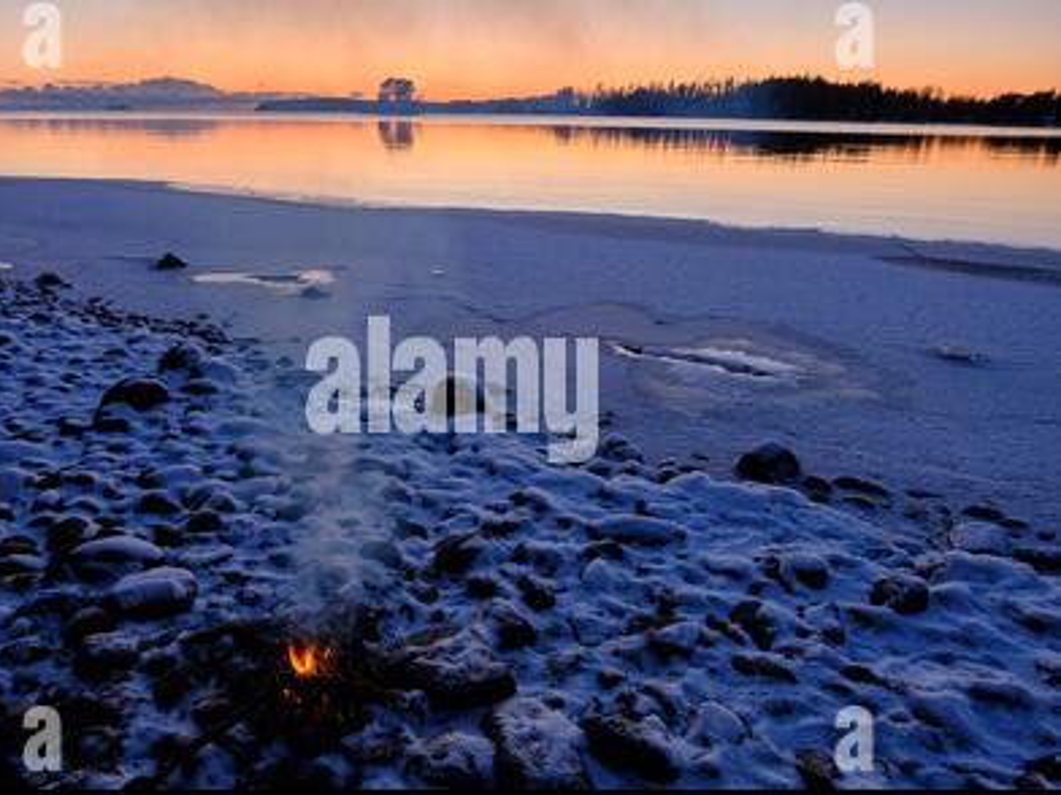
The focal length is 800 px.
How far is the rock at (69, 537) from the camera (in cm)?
373.2
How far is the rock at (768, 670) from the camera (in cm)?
307.2
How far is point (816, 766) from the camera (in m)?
2.577
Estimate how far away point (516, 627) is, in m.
3.213
